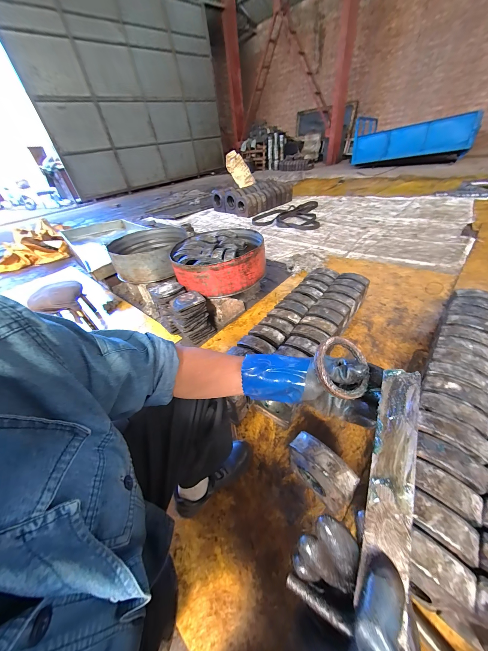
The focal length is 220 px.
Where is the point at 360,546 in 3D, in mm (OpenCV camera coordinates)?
(109, 208, 205)

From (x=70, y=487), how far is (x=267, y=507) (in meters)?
0.669

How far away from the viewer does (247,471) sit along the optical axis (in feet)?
2.490

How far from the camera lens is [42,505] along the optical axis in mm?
179

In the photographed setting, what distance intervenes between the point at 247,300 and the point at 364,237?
161.5cm

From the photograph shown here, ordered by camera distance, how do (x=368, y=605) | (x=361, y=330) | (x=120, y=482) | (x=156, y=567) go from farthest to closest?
(x=361, y=330), (x=156, y=567), (x=120, y=482), (x=368, y=605)

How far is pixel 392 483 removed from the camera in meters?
0.217

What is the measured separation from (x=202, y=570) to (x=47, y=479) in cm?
67.8

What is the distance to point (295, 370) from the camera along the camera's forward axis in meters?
0.377

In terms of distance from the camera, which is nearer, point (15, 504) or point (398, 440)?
point (15, 504)

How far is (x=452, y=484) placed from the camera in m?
0.517

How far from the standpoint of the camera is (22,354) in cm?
21.5

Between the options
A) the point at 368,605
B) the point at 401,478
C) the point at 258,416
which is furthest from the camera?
the point at 258,416

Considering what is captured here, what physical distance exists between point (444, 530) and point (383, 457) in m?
0.463

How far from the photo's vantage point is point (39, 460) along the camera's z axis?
18.6cm

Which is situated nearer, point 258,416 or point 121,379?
point 121,379

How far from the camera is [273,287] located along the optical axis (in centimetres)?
179.5

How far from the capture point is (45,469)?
187 millimetres

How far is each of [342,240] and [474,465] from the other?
2233 millimetres

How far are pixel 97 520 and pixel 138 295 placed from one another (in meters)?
1.786

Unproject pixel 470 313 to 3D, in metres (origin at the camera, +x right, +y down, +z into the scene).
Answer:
(0.939, -0.050, 0.903)

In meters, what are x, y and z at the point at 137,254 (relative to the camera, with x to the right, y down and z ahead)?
(-0.693, -0.459, 1.419)

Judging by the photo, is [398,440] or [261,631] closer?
[398,440]
